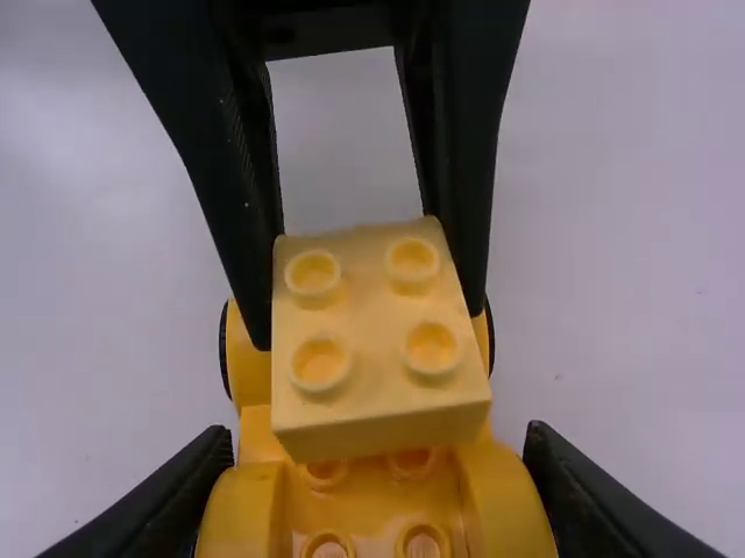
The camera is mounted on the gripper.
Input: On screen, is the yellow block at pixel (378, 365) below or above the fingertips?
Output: above
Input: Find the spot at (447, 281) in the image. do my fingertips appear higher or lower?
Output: lower
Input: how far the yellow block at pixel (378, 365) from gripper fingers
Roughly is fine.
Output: 3 centimetres
